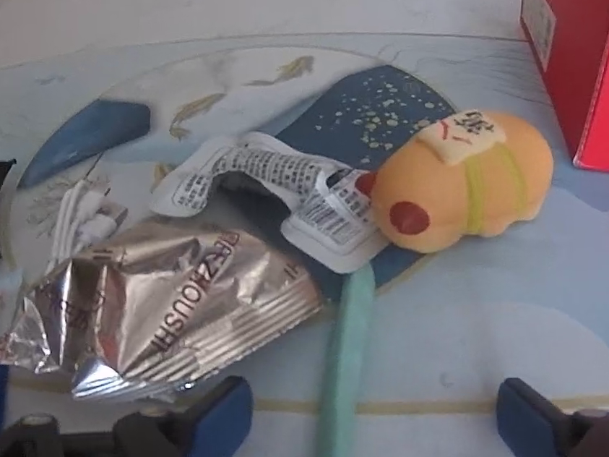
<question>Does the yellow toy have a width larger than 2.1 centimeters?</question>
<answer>yes</answer>
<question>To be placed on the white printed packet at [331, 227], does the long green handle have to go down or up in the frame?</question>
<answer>up</answer>
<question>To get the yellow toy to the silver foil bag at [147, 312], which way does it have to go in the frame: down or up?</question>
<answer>down</answer>
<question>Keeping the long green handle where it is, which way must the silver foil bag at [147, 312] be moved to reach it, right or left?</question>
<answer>right</answer>
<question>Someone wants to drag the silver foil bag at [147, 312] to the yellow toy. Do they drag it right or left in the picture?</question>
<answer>right</answer>
